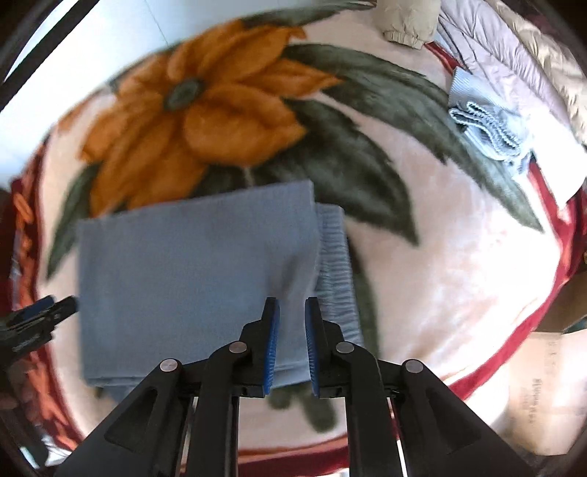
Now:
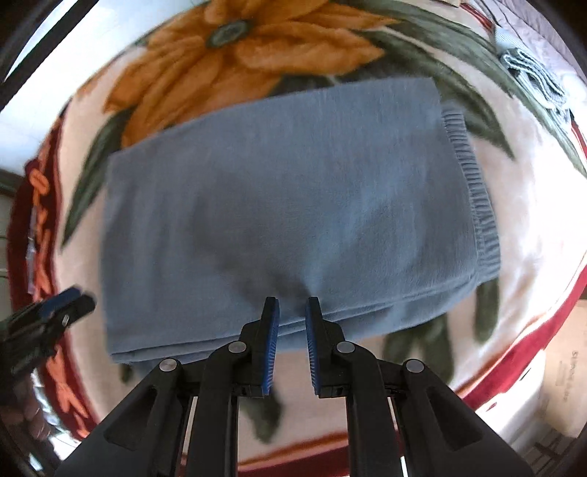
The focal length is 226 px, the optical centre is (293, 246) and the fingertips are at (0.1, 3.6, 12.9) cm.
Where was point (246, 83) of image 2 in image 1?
[181, 170]
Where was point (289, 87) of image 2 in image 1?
[209, 182]
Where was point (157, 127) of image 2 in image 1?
[116, 196]
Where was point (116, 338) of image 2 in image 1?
[91, 366]
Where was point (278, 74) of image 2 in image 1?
[204, 163]
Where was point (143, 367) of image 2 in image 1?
[114, 390]
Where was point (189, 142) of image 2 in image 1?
[136, 230]
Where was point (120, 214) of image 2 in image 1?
[89, 279]
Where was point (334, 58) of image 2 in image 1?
[255, 143]
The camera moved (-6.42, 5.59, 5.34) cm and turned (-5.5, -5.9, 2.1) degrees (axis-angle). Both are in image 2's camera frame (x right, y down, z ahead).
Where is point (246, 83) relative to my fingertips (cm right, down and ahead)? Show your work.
Same point in image 1: (181, 170)
Lens distortion: too large to triangulate
Depth ≈ 18.0 cm
Right of the camera ≈ -4.7 cm
Down from the camera ≈ -16.4 cm
From the fingertips = (right, down, depth) − fingertips = (-4.7, -16.4, 18.0) − (0.1, 3.6, 12.9) = (-4.8, -20.0, 5.1) cm
Between the fingers? no
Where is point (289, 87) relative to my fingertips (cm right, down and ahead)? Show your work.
Same point in image 1: (209, 182)
Lens distortion: too large to triangulate
Depth ≈ 16.5 cm
Right of the camera ≈ -0.4 cm
Down from the camera ≈ -14.1 cm
From the fingertips = (right, down, depth) − fingertips = (-0.4, -14.1, 16.5) − (0.1, 3.6, 12.9) = (-0.5, -17.7, 3.6) cm
Between the fingers? no
